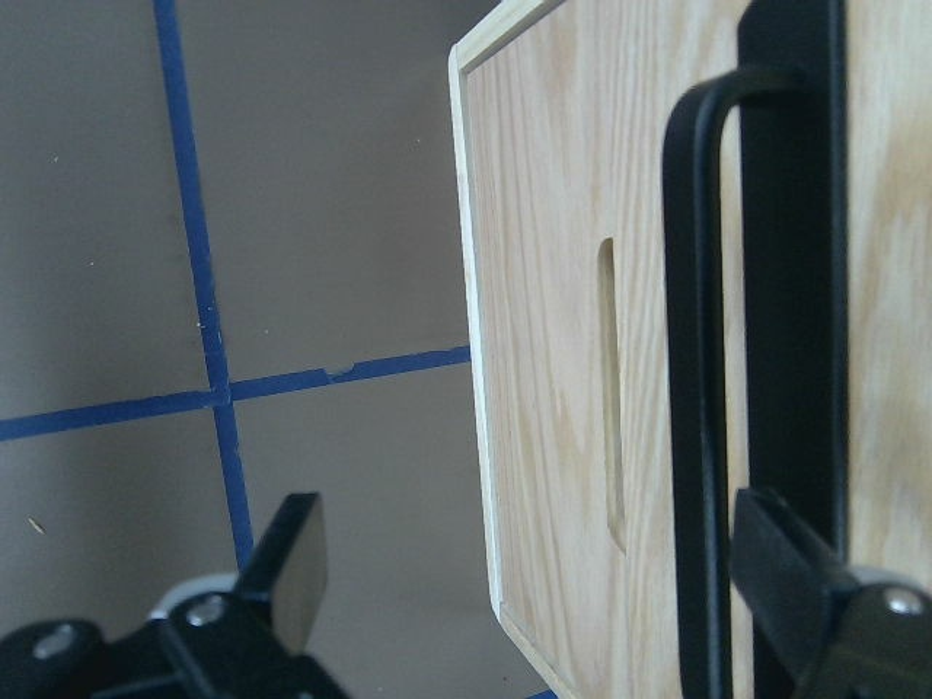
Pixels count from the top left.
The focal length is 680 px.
- In this wrist-cam shot, is the handle at pixel <696, 120> right of the fingers?
- yes
- vertical gripper-frame offset to the handle at pixel <696, 120>? Reply in plain English.
- In gripper coordinates, the vertical delta from the gripper's pointing axis to the handle at pixel <696, 120> is 88 mm up.
- Where along the depth axis is the handle at pixel <696, 120>, counting from the camera? Reply in plain English.
- Measured from the camera, the handle at pixel <696, 120> is 141 mm away.
